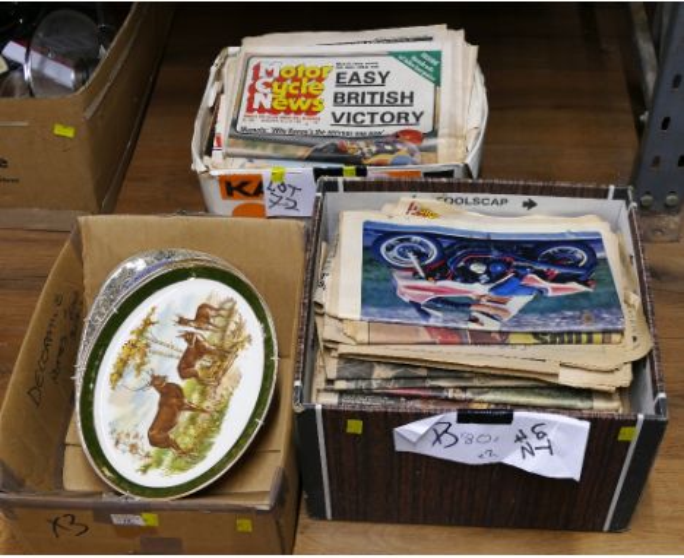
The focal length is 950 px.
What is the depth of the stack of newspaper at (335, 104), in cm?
124.3
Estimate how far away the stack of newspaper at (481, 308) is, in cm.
98.2
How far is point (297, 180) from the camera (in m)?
1.178
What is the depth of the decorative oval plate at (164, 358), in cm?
106.2
